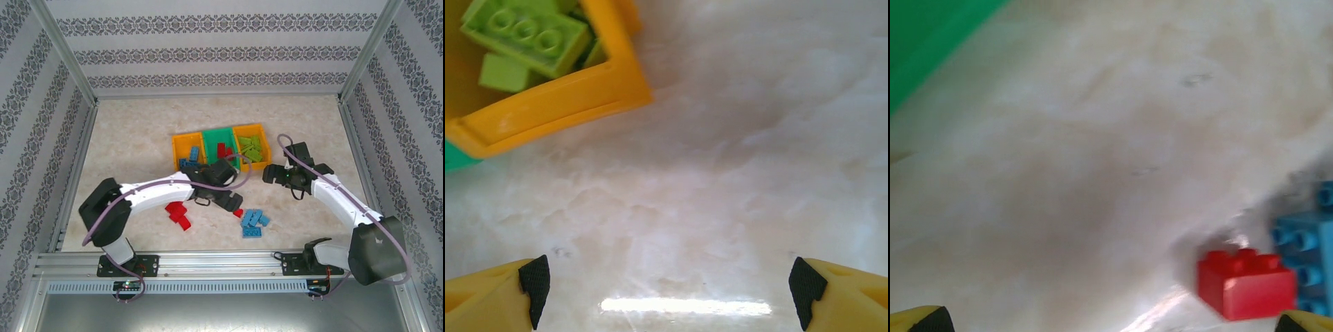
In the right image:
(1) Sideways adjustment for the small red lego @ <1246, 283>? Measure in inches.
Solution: Right by 2.2 inches.
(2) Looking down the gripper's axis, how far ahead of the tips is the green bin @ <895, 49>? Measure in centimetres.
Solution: 5.1 centimetres.
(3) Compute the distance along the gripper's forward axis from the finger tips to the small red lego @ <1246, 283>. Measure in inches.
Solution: 1.6 inches.
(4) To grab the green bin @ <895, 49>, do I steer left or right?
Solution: Left.
